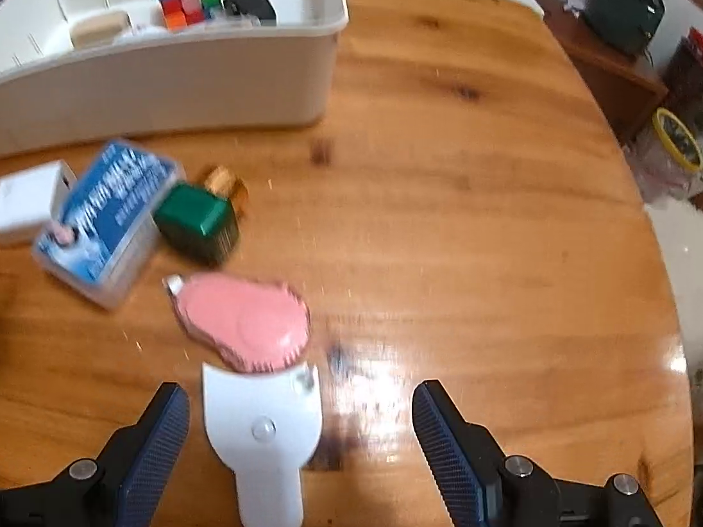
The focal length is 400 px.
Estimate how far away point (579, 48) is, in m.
0.790
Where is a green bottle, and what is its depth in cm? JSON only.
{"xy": [197, 220], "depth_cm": 17.9}
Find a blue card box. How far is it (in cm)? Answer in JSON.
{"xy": [108, 223], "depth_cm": 18.3}
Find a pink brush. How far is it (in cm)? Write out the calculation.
Position in the image: (242, 326)
Endpoints: (174, 310), (310, 337)
Size in the image = sqrt((310 - 174)^2 + (337 - 310)^2) = 139 px
Physical size ≈ 6.7 cm
Depth = focal length * physical size / size in the image = 400 * 6.7 / 139 = 19.3 cm
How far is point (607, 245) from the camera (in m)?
0.221
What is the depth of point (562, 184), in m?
0.238
